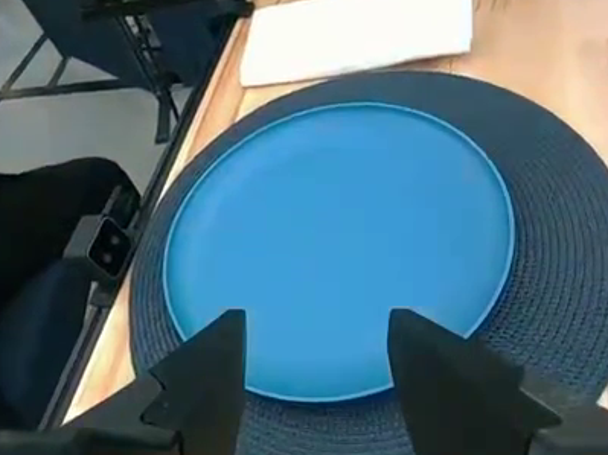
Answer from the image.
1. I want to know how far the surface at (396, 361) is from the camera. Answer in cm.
Roughly 10.1cm
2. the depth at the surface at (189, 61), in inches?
Roughly 74.8in
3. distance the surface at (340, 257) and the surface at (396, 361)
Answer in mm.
Roughly 280mm
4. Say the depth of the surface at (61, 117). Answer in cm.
Roughly 216.0cm
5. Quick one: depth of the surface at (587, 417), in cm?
Roughly 6.3cm
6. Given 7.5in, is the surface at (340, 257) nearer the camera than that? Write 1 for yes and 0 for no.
0
